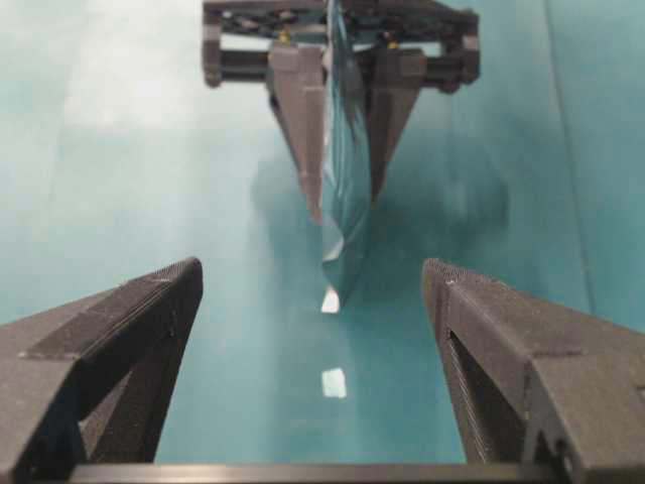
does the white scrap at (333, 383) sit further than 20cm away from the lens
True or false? True
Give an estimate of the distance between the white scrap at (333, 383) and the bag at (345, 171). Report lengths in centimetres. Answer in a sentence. Taking depth into account, the white scrap at (333, 383) and the bag at (345, 171) are 17.1cm apart.
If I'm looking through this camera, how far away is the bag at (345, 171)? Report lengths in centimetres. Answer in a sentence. Along the camera's viewing axis, the bag at (345, 171) is 23.5cm out.
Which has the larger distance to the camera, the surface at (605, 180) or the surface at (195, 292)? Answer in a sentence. Of the surface at (605, 180) and the surface at (195, 292), the one with the larger depth is the surface at (605, 180).
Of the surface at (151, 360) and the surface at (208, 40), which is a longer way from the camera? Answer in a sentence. Out of the surface at (151, 360) and the surface at (208, 40), the one further from the camera is the surface at (208, 40).
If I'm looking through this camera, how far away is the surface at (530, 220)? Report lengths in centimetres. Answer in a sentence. The range from the camera to the surface at (530, 220) is 41.4cm.
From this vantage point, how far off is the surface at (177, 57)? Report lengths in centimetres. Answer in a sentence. Along the camera's viewing axis, the surface at (177, 57) is 45.9cm out.
